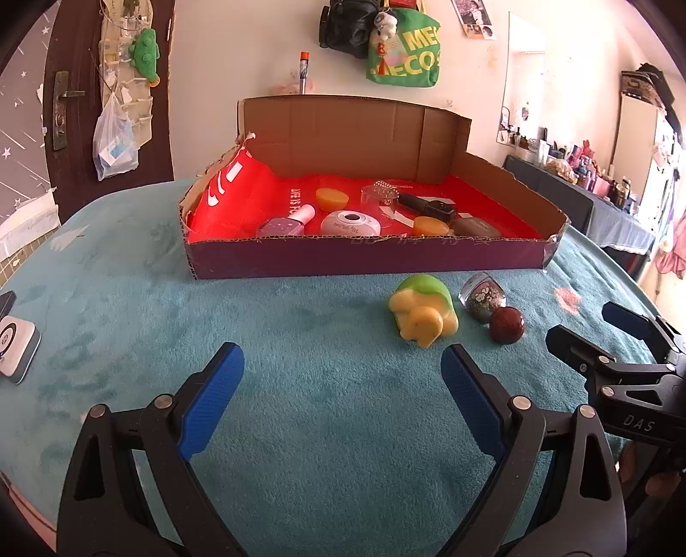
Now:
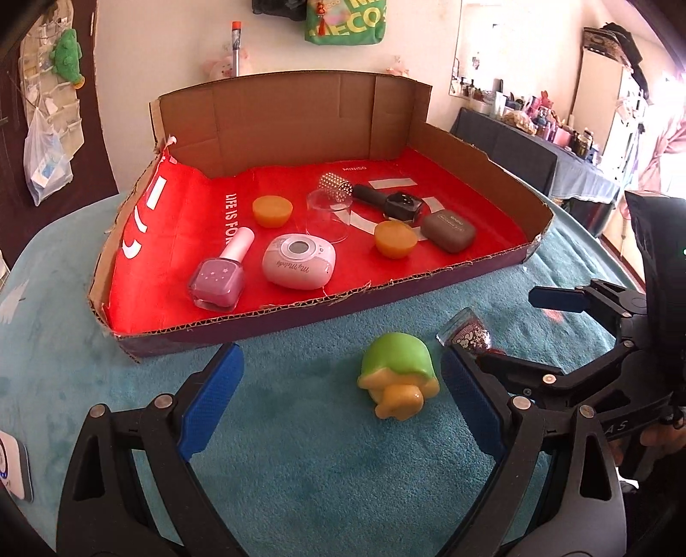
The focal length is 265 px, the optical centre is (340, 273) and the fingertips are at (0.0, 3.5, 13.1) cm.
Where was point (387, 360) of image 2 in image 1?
[414, 285]
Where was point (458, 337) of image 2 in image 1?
[476, 292]
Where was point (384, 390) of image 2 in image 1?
[409, 312]
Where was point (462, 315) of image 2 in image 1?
[481, 276]
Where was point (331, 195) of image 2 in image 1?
[381, 197]
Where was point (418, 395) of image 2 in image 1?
[439, 318]
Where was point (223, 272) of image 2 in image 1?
[288, 225]
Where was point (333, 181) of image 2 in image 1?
[384, 186]
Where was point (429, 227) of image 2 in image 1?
[460, 226]
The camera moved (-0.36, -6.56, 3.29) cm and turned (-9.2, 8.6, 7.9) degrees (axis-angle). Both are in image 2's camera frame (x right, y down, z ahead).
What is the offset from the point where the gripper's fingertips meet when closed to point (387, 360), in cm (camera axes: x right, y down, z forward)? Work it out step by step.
Same point in image 1: (414, 285)
Lens distortion: small
Without the rotation = (414, 285) rotated by (9.2, -8.6, -7.9) degrees = (371, 235)
Disparity in y = 235 − 360 = -125 px
Pixels from centre = 235 − 273 = -38 px
Depth = (focal length × move down − pixels from centre × move ahead) ÷ disparity = (265 × (-6.56) − (-38) × 3.29) ÷ (-125) = (-1738.4 − (-125.02)) ÷ (-125) = -1613.38 ÷ (-125) = 12.9 cm
Right of the camera ≈ 2.4 cm
Down from the camera ≈ 4.5 cm
Offset = (right, down, depth) − fingertips = (2.4, 4.5, 12.9) − (0.0, 3.5, 13.1) = (2.4, 1.0, -0.2) cm
If I closed now, would that point be between the fingertips? maybe
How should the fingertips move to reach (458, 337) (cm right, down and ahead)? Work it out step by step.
Same point in image 1: (476, 292)
Lens distortion: significant, but it mostly cancels in the depth
Without the rotation = (476, 292) rotated by (9.2, -8.6, -7.9) degrees = (428, 234)
Disparity in y = 234 − 337 = -103 px
Pixels from centre = 234 − 273 = -39 px
Depth = (focal length × move down − pixels from centre × move ahead) ÷ disparity = (265 × (-6.56) − (-39) × 3.29) ÷ (-103) = (-1738.4 − (-128.31)) ÷ (-103) = -1610.09 ÷ (-103) = 15.6 cm
Right of the camera ≈ 7.6 cm
Down from the camera ≈ 4.2 cm
Offset = (right, down, depth) − fingertips = (7.6, 4.2, 15.6) − (0.0, 3.5, 13.1) = (7.6, 0.7, 2.5) cm
If I closed now, would that point be between the fingertips? no
